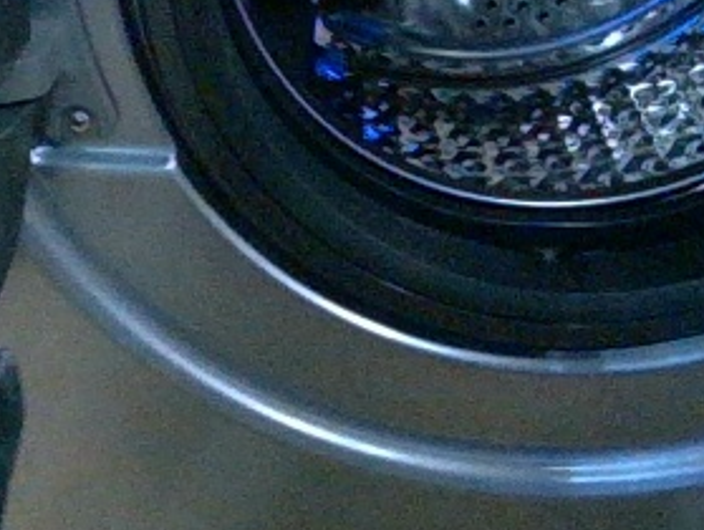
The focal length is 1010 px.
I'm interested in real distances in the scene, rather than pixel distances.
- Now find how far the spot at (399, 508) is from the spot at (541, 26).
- Around 43.1 centimetres
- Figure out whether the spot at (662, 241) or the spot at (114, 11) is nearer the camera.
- The spot at (114, 11)
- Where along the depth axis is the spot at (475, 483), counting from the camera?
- Around 49.8 centimetres
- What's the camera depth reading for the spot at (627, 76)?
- Around 72.2 centimetres
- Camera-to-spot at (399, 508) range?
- Around 52.8 centimetres
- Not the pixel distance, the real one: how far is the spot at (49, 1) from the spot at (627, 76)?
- Around 48.3 centimetres
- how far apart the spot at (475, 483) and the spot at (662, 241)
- Around 15.0 centimetres
